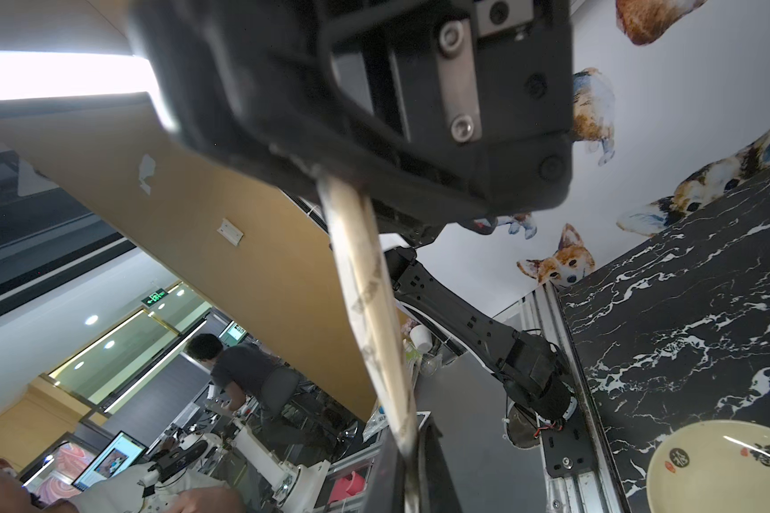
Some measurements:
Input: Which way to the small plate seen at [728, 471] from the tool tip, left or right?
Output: Right.
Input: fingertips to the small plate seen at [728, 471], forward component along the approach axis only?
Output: 5 in.
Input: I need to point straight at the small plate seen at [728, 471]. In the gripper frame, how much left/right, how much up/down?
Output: Right: 12 in, then down: 9 in.
